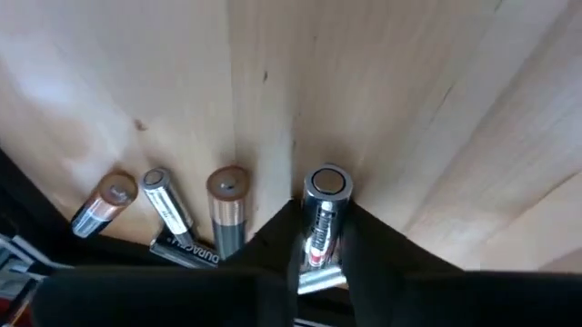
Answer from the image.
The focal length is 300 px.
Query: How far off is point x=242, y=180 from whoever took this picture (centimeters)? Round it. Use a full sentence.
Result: The distance between the lens and point x=242, y=180 is 9 cm.
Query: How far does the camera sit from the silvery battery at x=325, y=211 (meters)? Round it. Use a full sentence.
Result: The distance from the camera to the silvery battery at x=325, y=211 is 0.08 m.
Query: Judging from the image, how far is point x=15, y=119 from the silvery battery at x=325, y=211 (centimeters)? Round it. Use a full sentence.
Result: The distance separating point x=15, y=119 and the silvery battery at x=325, y=211 is roughly 10 cm.
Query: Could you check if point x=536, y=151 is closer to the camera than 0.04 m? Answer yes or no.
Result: No
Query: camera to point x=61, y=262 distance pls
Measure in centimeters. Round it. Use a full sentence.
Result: The distance between the lens and point x=61, y=262 is 15 cm.
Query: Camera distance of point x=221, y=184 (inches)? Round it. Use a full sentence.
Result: The distance between the lens and point x=221, y=184 is 4 in.
